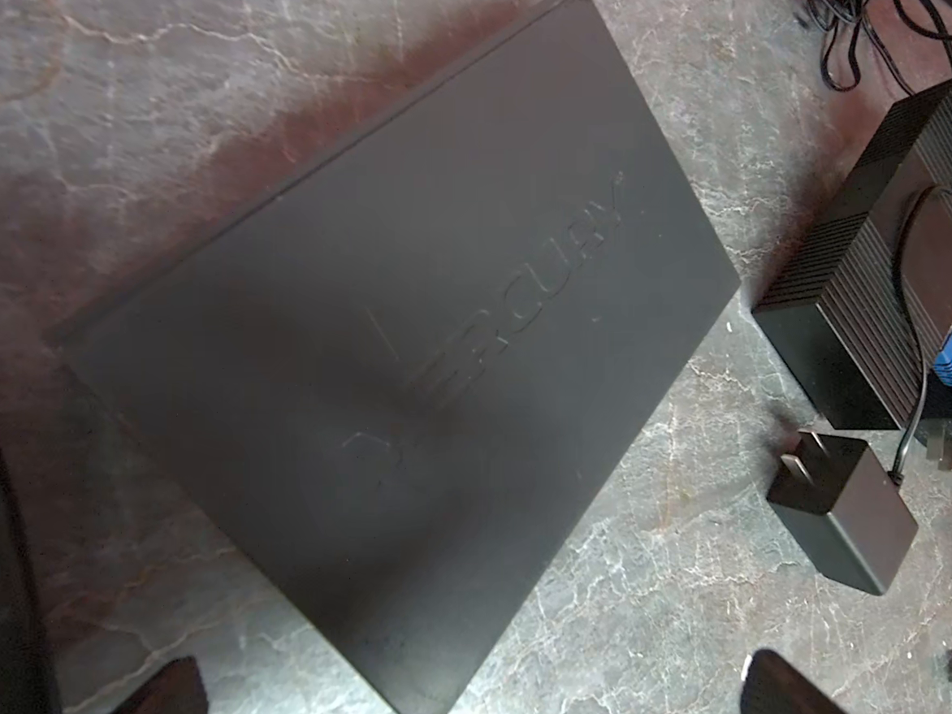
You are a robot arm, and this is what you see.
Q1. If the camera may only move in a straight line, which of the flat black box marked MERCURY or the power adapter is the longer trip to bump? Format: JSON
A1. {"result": "the power adapter"}

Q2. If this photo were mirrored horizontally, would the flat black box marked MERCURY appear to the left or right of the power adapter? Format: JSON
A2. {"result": "right"}

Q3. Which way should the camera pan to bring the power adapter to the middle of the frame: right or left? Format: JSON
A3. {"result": "right"}

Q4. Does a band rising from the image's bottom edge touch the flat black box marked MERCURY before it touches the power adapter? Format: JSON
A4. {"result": "no"}

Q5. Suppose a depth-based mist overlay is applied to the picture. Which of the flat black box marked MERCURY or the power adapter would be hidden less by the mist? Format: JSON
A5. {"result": "the flat black box marked MERCURY"}

